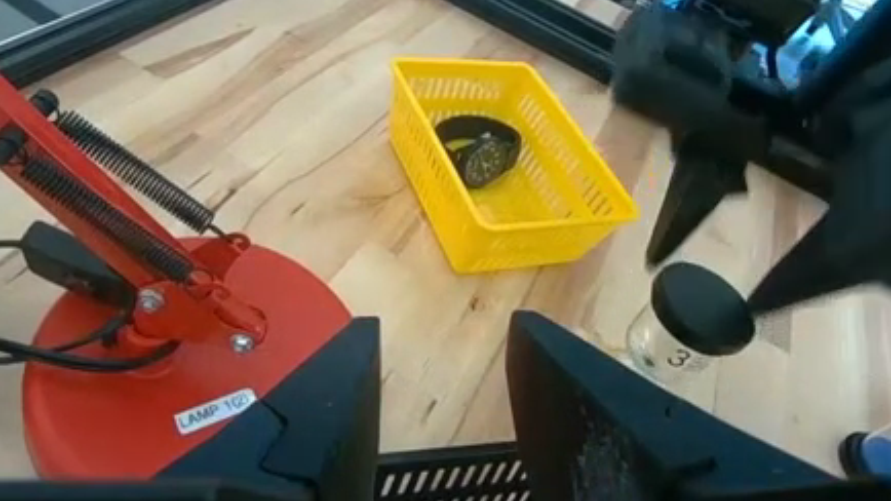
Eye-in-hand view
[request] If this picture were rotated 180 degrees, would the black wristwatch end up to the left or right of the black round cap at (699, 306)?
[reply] right
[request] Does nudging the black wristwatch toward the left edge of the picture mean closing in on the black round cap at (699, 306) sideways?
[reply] no
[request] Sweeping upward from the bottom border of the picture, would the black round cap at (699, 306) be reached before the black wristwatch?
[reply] yes
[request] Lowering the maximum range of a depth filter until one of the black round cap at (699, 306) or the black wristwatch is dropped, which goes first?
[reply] the black wristwatch
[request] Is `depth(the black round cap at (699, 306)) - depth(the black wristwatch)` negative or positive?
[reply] negative
